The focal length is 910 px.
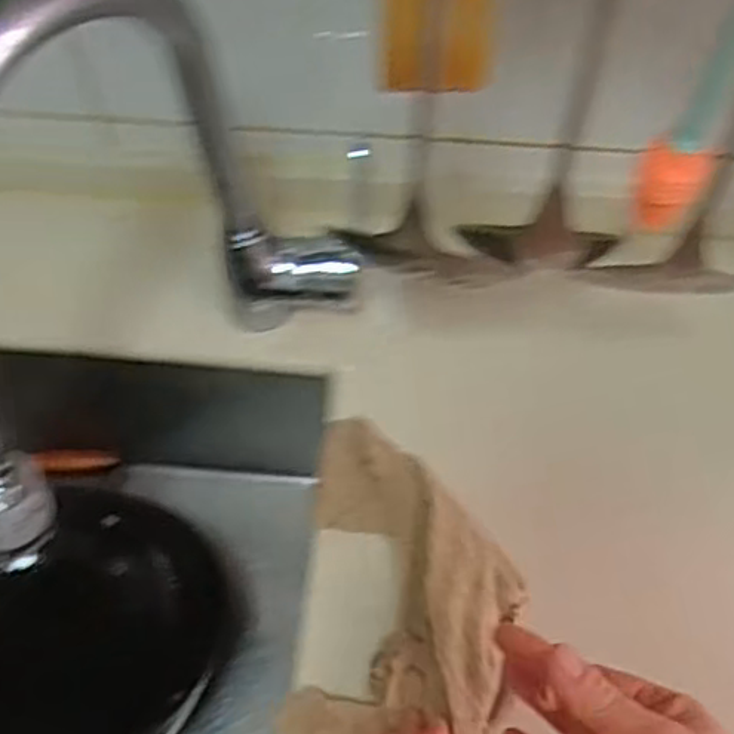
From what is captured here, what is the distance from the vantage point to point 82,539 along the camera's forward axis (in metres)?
0.759

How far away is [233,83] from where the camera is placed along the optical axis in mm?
692

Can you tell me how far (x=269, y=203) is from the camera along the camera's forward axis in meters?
0.658

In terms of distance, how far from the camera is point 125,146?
2.193 ft

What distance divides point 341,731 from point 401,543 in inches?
4.74

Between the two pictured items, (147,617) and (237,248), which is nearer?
(237,248)

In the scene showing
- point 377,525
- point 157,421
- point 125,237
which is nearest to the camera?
point 377,525

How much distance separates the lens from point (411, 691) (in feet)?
1.744

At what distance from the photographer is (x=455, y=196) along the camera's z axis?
671 mm

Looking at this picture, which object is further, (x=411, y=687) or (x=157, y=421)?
(x=157, y=421)

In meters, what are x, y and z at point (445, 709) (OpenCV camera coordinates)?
(0.045, 0.198, 0.520)

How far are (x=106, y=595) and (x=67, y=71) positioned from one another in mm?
410

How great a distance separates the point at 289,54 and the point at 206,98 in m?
0.237

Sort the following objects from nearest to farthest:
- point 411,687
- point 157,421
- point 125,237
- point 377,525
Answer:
point 411,687 < point 377,525 < point 125,237 < point 157,421

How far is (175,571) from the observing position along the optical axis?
722mm

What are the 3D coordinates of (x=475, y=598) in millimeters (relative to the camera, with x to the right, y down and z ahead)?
(65, 138, 541)

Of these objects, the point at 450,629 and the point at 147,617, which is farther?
the point at 147,617

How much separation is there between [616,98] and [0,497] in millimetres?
462

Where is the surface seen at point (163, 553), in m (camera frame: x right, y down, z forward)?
(-0.164, 0.151, 0.726)

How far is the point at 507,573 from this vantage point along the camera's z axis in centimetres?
57.4

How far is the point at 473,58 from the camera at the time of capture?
0.386m

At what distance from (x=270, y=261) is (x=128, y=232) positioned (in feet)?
0.478

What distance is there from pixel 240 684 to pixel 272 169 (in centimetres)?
45.5
